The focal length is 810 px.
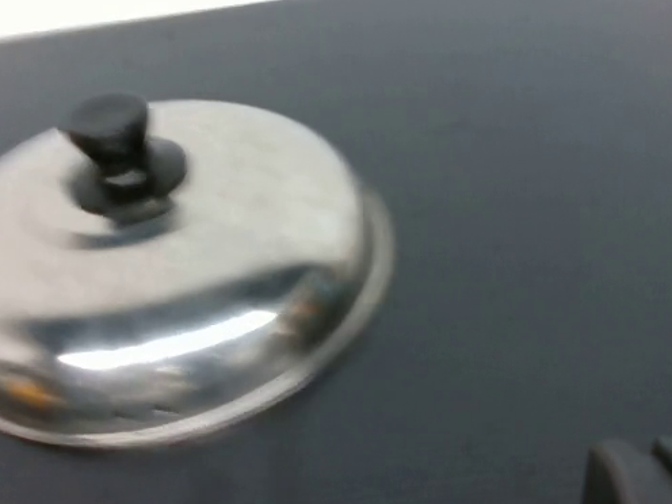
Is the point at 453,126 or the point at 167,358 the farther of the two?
the point at 453,126

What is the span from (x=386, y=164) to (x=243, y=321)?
0.125 meters

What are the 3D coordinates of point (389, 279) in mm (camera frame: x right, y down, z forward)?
(21, 11, 320)

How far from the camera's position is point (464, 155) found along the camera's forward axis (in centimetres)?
37.6

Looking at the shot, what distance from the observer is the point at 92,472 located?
272 mm

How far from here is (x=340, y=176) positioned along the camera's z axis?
347 mm

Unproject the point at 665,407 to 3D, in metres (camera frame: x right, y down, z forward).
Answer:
(0.104, 0.049, 0.261)

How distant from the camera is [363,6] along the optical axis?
502mm

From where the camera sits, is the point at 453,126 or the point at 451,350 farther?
the point at 453,126

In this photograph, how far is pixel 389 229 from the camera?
339 millimetres

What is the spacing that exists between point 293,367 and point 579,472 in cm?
10.0

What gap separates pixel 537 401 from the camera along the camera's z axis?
0.270 m

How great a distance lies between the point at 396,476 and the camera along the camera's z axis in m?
0.256

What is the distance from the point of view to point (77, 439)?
28.2cm

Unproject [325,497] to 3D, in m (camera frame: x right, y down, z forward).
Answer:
(-0.003, 0.077, 0.253)

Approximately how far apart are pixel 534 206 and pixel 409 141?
75 mm

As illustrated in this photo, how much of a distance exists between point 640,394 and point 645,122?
15.9 centimetres

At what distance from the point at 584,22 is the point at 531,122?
0.102 metres

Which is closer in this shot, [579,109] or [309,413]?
[309,413]

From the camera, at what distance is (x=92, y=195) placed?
0.326m

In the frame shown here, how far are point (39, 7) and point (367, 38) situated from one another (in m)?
0.229
